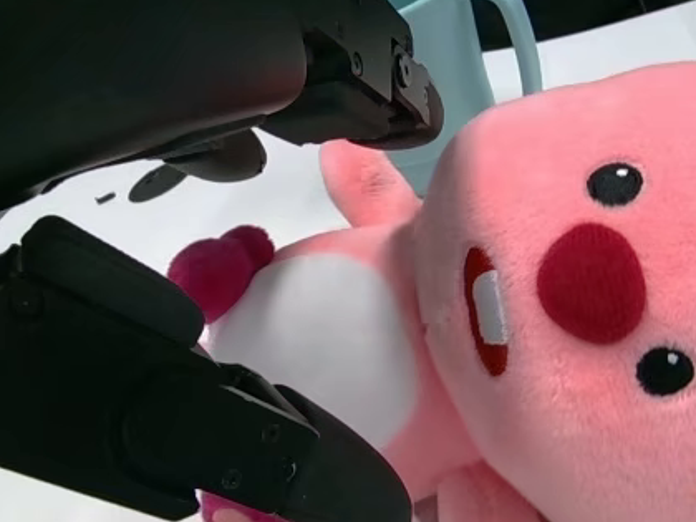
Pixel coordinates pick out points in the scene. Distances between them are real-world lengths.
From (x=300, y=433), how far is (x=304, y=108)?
5.9 centimetres

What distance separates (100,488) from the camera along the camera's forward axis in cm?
8.8

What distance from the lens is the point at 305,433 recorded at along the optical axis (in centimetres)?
10.7

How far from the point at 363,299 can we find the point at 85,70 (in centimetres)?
11.3

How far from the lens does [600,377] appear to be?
0.132 m

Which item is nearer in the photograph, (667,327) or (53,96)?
(53,96)

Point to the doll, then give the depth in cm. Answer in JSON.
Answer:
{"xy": [609, 353], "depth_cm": 13.2}

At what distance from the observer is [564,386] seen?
134 millimetres

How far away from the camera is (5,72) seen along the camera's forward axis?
0.061 meters

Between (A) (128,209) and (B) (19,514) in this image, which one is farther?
(A) (128,209)

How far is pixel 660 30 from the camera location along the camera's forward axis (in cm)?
40.6

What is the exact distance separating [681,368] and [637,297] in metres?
0.016

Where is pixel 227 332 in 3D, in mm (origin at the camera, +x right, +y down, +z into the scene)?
(-35, 20, 187)

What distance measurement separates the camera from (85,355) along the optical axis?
0.288 feet

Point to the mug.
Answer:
(451, 38)

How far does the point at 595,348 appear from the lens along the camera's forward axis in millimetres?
133

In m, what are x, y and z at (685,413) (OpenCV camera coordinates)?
(0.064, 0.029, 0.127)

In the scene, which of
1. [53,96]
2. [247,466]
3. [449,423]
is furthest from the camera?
[449,423]

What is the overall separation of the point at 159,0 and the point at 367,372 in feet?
0.373
